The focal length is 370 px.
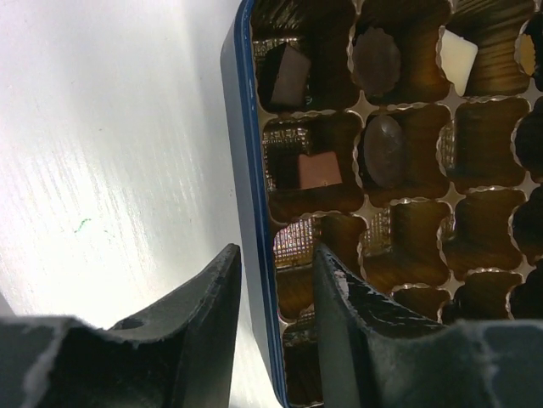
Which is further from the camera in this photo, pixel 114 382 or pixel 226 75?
pixel 226 75

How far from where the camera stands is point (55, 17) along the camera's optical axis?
0.160 meters

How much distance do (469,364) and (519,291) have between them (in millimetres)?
213

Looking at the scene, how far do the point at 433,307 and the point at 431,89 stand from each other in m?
0.103

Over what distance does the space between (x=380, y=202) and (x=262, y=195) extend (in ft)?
0.197

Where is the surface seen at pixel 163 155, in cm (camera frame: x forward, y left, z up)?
(18.0, 5.3, 2.4)

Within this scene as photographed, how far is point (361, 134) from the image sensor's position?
0.538ft

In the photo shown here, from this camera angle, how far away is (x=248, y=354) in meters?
0.209

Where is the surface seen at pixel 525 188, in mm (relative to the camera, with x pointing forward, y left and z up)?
(173, -123, 8)

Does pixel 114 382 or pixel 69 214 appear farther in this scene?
pixel 69 214

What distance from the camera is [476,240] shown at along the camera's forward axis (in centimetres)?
19.6

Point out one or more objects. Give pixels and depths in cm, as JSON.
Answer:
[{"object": "blue box", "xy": [248, 170], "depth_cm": 13.2}]

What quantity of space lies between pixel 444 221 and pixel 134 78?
16.0 centimetres

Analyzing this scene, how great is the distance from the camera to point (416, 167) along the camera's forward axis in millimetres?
174

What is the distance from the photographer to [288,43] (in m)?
0.171

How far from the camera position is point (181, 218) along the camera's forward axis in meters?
0.187

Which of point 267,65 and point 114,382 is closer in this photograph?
point 114,382

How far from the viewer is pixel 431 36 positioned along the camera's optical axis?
15.7cm
